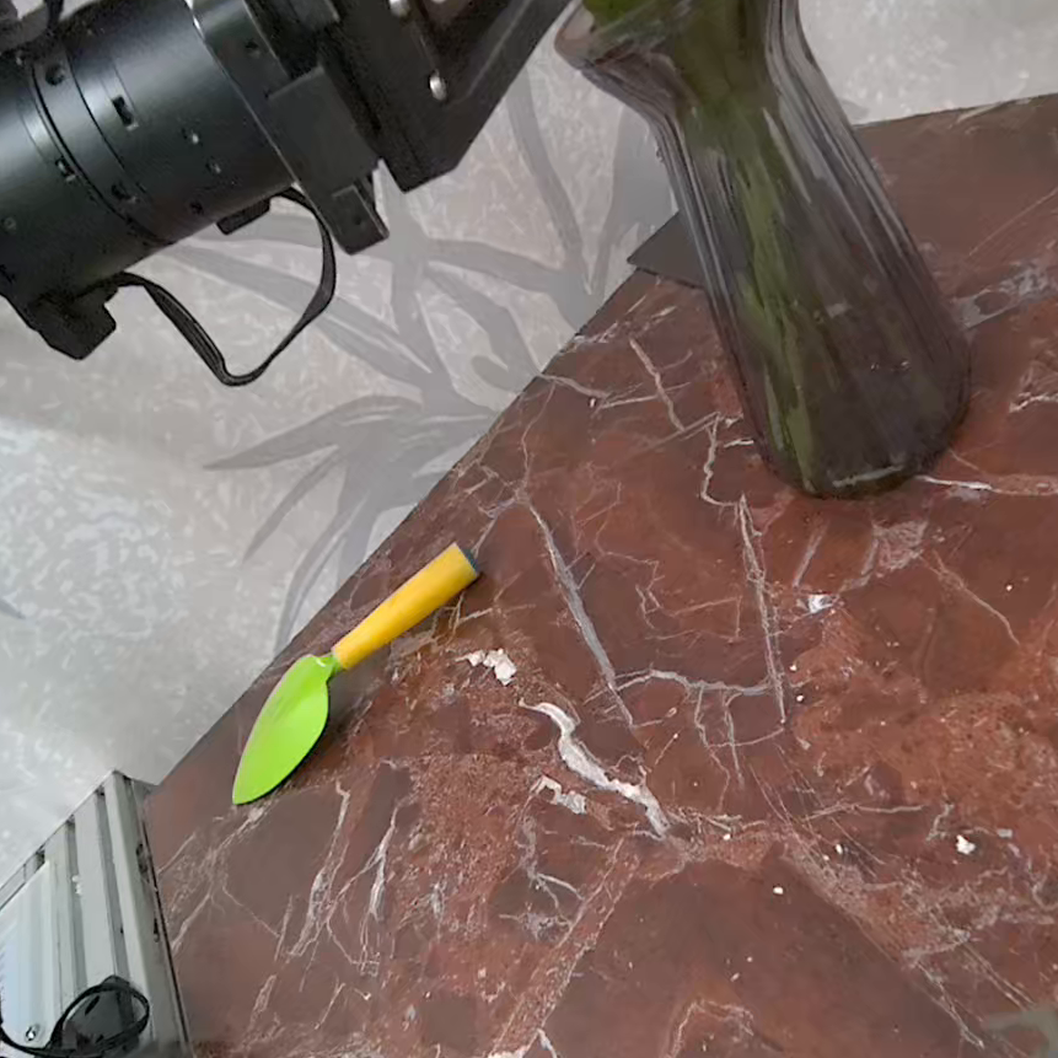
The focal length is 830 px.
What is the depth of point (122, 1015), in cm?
44.6
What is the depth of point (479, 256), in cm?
68.8
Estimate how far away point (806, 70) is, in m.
0.298
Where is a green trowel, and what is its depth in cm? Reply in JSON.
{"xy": [294, 713], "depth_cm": 51.7}
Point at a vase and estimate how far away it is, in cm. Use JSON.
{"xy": [834, 325], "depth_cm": 33.9}
